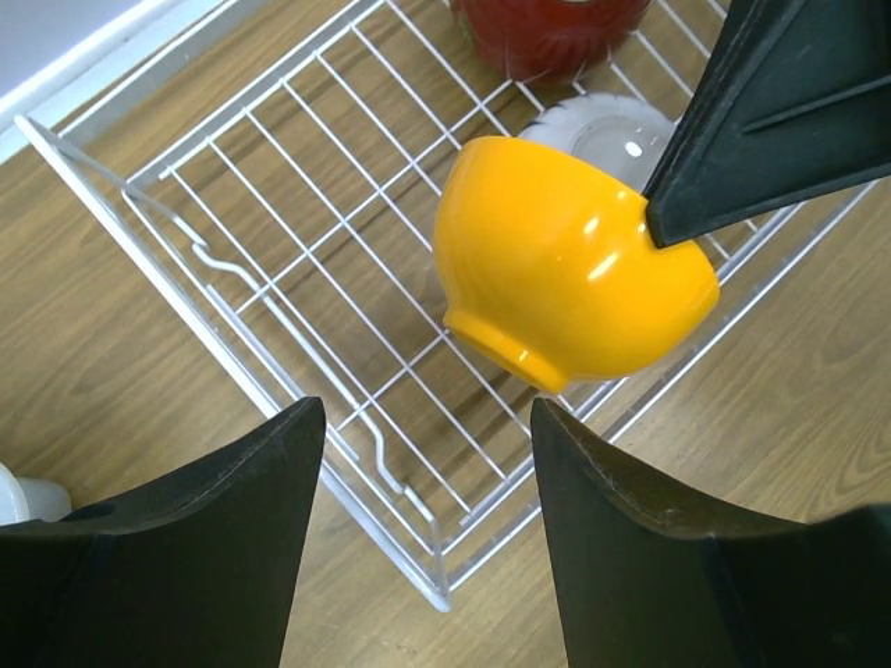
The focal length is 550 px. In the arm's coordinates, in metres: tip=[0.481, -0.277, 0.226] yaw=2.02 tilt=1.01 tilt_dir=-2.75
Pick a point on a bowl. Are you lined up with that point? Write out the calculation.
Bowl: at (561, 288)
Where the gripper would land if lowered straight down: (414, 410)
Gap right in the picture ≈ 0.042 m
Gap up in the picture ≈ 0.036 m
Picture right, in the arm's axes = (cos(yaw), sin(yaw)) = (cos(2.02), sin(2.02)) = (-0.434, 0.901)
Picture up, in the arm's axes = (-sin(yaw), cos(yaw)) = (-0.901, -0.434)
Move = gap right × picture right + gap up × picture up = 0.042 × (-0.434, 0.901) + 0.036 × (-0.901, -0.434) = (-0.051, 0.022) m
Target = tip + move = (0.481, -0.277) + (-0.051, 0.022) = (0.430, -0.255) m
Distance to move = √((-0.051)² + 0.022²) = 0.056 m
Lined up (within 0.02 m)? 0.056 ≥ 0.02, so no
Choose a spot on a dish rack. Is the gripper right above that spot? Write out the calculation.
Dish rack: at (280, 226)
Where the gripper would land if lowered straight down: (414, 410)
Gap right in the picture ≈ -0.086 m
Gap up in the picture ≈ 0.117 m
Picture right, in the arm's axes = (cos(yaw), sin(yaw)) = (cos(2.02), sin(2.02)) = (-0.434, 0.901)
Picture up, in the arm's axes = (-sin(yaw), cos(yaw)) = (-0.901, -0.434)
Move = gap right × picture right + gap up × picture up = -0.086 × (-0.434, 0.901) + 0.117 × (-0.901, -0.434) = (-0.068, -0.128) m
Target = tip + move = (0.481, -0.277) + (-0.068, -0.128) = (0.413, -0.405) m
Distance to move = √((-0.068)² + (-0.128)²) = 0.145 m
Lined up (within 0.02 m)? 0.145 ≥ 0.02, so no
